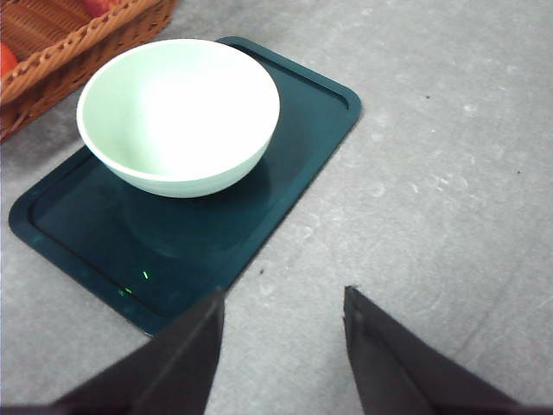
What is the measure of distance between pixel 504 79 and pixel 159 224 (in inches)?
14.31

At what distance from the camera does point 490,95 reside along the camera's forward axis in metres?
0.385

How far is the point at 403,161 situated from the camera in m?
0.334

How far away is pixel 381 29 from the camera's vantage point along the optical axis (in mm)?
427

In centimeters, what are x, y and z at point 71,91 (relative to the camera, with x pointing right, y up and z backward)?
(-18.4, 10.0, -34.1)

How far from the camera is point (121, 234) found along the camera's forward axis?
0.906ft

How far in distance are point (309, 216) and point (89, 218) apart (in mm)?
160

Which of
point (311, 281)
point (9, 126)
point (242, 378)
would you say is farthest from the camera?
point (9, 126)

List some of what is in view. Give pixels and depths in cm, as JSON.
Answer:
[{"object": "basket", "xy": [82, 44], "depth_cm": 29.5}, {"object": "tray", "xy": [200, 251], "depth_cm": 27.3}, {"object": "green bowl", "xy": [177, 113], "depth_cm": 31.6}]

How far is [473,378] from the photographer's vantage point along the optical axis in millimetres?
75

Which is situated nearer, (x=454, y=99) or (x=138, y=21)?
(x=138, y=21)

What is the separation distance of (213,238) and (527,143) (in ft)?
0.955

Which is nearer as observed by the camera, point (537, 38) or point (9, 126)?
point (9, 126)

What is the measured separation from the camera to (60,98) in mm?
336

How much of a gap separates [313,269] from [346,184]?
80 millimetres

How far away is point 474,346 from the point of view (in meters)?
0.258

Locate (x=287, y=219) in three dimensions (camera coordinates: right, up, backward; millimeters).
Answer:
(3, -10, -297)

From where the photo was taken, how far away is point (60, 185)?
0.292m
